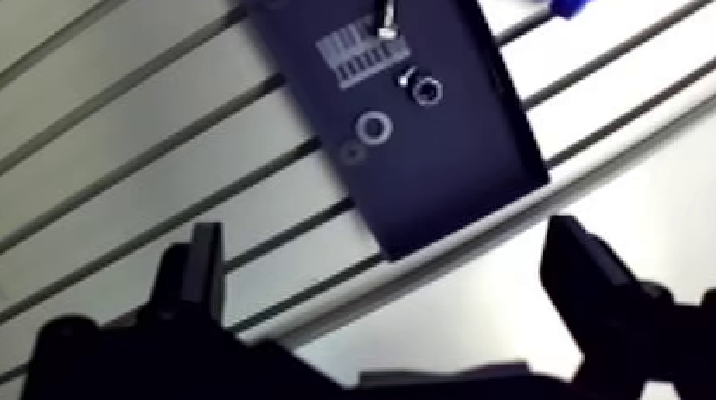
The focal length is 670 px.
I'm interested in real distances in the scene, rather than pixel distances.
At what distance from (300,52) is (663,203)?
30.3 centimetres

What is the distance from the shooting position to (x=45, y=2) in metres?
0.379

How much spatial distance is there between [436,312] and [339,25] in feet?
0.740

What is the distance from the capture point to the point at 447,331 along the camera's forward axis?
506 mm

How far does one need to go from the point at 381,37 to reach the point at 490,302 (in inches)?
8.74

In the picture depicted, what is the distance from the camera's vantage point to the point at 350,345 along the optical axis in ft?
1.640

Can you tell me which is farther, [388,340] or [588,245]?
[388,340]

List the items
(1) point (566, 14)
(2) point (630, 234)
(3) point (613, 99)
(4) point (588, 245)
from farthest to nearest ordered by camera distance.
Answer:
1. (2) point (630, 234)
2. (3) point (613, 99)
3. (1) point (566, 14)
4. (4) point (588, 245)

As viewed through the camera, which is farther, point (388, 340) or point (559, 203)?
point (388, 340)

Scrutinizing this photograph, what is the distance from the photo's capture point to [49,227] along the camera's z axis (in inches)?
17.57

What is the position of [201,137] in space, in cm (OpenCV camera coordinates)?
(-10.3, -4.1, 43.1)

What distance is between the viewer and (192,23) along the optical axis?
398 millimetres

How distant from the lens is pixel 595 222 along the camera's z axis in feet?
1.577

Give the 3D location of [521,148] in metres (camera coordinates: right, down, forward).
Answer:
(0.114, -0.035, 0.453)

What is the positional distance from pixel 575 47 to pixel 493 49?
0.073 m

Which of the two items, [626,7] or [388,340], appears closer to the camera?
[626,7]

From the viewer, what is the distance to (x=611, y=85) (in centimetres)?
45.0

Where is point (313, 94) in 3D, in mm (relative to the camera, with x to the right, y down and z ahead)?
(-28, -67, 421)

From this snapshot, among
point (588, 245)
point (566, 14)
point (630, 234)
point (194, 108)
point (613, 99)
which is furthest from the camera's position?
point (630, 234)

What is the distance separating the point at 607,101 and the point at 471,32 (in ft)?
0.396

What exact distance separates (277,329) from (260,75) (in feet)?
0.651

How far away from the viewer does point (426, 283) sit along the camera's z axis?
0.484m

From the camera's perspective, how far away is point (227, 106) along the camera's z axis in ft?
1.411
